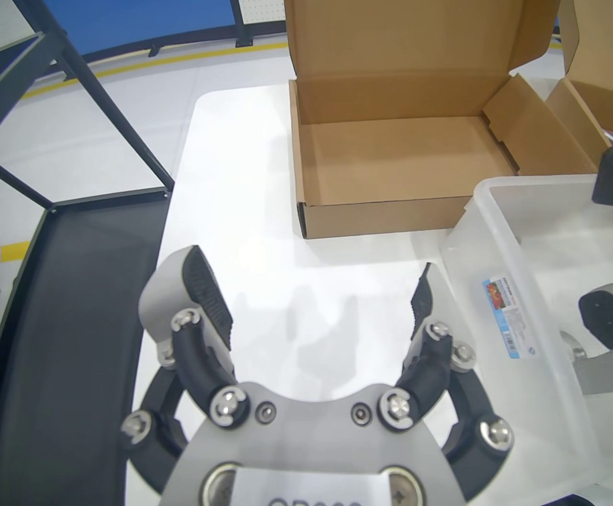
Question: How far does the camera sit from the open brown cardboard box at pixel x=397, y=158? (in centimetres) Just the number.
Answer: 32

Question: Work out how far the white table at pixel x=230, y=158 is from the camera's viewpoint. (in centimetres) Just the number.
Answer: 33

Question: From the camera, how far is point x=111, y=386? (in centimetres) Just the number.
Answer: 39

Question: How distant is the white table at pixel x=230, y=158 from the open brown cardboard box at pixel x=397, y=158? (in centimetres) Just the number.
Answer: 24

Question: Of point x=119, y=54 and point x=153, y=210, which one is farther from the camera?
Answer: point x=119, y=54

